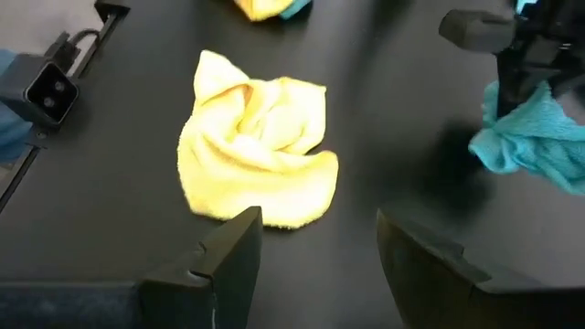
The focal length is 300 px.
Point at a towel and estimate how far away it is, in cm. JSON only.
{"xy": [257, 13], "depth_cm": 35.5}
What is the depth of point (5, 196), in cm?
24.3
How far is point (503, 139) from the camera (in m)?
0.278
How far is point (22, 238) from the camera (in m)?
0.231
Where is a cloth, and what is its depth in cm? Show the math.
Location: (254, 126)
Edges: (184, 127), (337, 164)
Apparent size = √((337 − 184)² + (164 − 127)²) = 157 px
Actual size ≈ 14.9 cm
Distance = focal length × actual size / apparent size = 300 × 14.9 / 157 = 28.5 cm
